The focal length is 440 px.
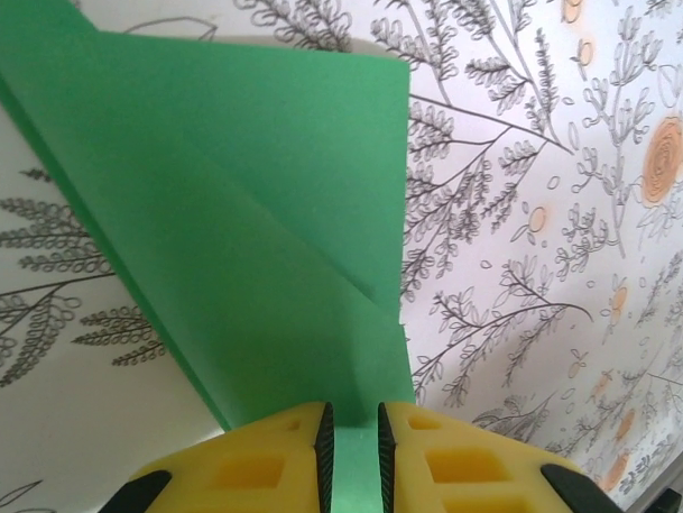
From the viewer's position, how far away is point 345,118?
3.52 inches

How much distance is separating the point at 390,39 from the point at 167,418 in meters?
0.093

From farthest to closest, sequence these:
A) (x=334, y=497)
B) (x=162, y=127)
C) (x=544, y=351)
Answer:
(x=544, y=351) > (x=334, y=497) > (x=162, y=127)

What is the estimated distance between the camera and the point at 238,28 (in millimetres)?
78

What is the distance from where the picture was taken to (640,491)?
1.068ft

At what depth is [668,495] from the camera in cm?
36.9

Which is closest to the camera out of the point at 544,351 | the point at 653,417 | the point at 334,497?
the point at 334,497

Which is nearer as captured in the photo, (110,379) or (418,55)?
(110,379)

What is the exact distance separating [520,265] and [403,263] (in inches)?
2.22

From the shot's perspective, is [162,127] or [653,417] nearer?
[162,127]

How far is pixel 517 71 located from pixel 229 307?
0.337ft

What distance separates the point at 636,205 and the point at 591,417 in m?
0.112

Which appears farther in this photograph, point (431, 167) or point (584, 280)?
point (584, 280)

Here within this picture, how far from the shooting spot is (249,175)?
8.1 centimetres

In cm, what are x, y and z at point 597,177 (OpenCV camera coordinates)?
(9.7, -3.0, 16.4)

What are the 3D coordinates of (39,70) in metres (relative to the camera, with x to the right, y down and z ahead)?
(-0.042, -0.026, 0.062)

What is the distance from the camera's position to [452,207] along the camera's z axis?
12.1 cm

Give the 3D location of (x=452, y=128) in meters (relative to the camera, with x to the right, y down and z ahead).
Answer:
(0.029, -0.033, 0.114)

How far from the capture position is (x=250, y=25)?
0.079 meters

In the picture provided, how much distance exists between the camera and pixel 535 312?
6.41 inches

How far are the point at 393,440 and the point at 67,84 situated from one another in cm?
7.4

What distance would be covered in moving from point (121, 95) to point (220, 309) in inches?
1.53

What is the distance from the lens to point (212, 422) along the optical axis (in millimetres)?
95
